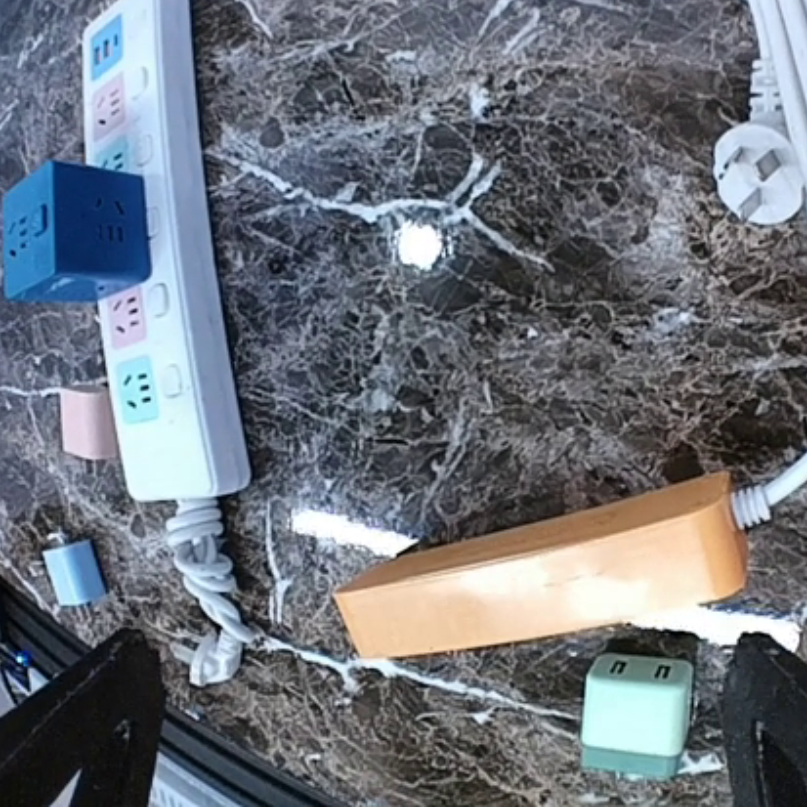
the green plug lateral side	right
the green plug up/down from approach axis (gripper frame)	down by 13.0 centimeters
